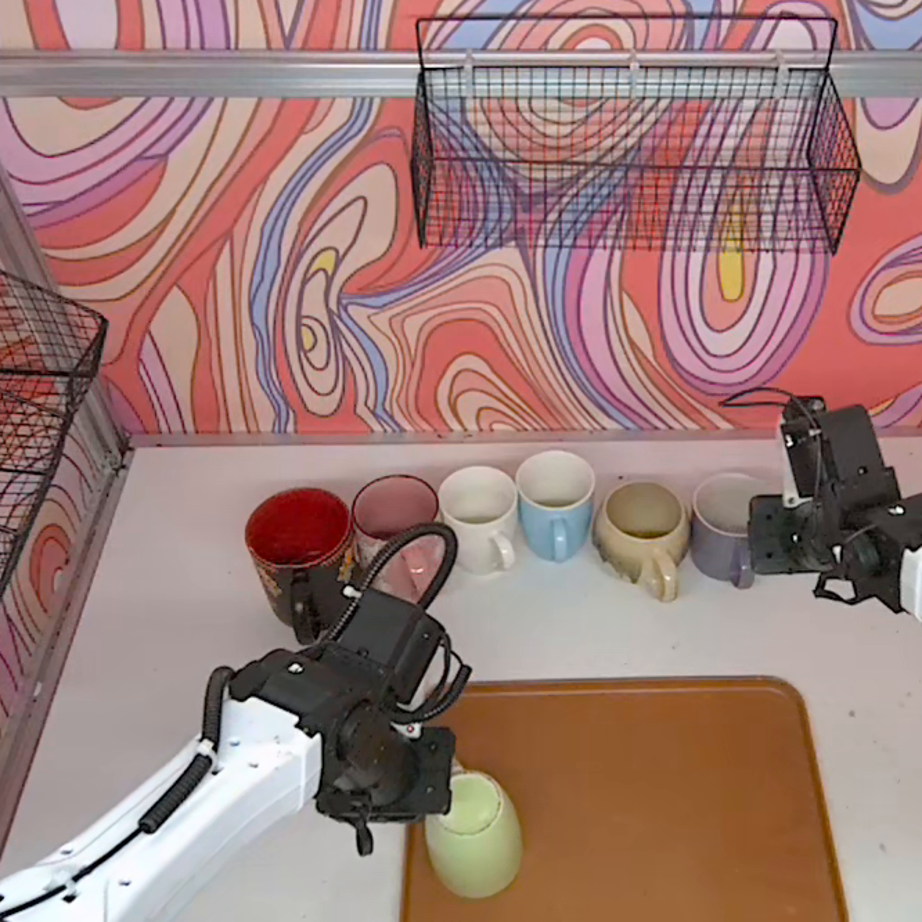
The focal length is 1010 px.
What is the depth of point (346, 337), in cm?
116.4
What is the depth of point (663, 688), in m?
1.013
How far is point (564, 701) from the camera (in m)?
0.988
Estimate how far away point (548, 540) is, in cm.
102.6
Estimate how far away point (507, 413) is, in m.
1.247
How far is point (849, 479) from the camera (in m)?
0.722
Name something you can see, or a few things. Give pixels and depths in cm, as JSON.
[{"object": "beige ceramic teapot", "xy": [643, 519], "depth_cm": 111.0}]
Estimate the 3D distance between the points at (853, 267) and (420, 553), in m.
0.563
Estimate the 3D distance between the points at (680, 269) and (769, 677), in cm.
44.8
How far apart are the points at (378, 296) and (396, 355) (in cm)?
8.3
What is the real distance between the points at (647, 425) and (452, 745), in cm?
61.7
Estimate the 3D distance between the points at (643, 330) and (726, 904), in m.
0.628
